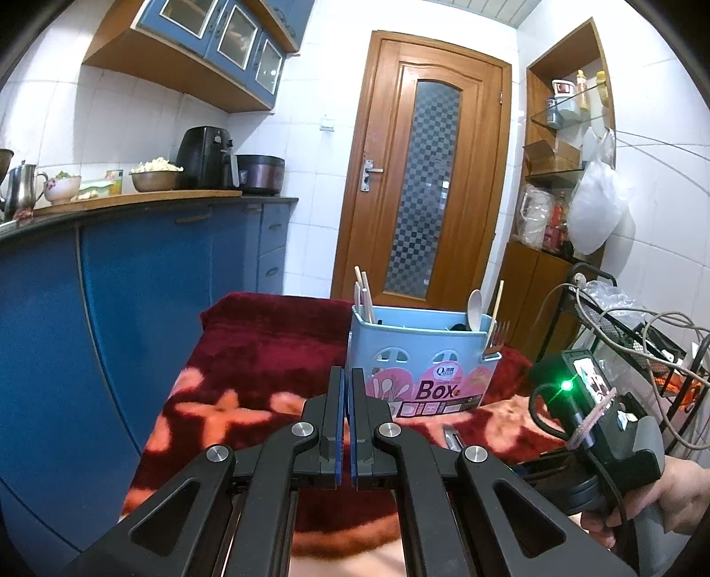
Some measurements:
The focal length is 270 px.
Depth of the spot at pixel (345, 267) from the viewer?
1.555 m
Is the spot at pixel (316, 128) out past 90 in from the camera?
no
